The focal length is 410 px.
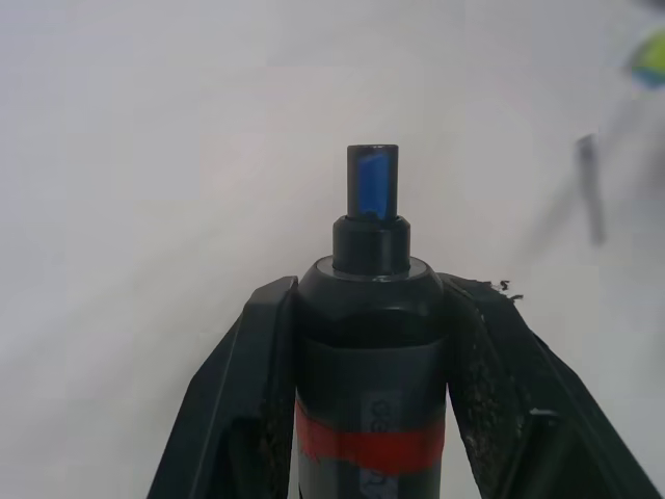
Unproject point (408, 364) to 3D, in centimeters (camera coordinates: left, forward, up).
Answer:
(-1.4, 7.8, -2.2)

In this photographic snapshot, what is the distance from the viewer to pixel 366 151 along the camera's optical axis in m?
0.080

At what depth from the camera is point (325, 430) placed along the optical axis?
0.085 meters

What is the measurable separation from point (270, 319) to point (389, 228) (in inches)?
1.12

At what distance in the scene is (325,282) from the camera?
84 mm

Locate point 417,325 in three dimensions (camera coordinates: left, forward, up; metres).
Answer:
(-0.016, 0.078, -0.014)

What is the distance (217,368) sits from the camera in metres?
0.067

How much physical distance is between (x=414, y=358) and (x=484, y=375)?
14 mm

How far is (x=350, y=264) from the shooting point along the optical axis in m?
0.083

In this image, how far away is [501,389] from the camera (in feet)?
0.210

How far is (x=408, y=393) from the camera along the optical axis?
0.079 metres

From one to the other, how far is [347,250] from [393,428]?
0.036 m

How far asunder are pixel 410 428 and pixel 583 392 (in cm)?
3.2

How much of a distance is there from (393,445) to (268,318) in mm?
35

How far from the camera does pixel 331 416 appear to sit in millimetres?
84

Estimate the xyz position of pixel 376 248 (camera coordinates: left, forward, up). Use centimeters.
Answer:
(-0.8, 8.1, 0.0)

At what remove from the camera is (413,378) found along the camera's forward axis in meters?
0.079

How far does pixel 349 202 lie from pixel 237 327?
3.3 centimetres
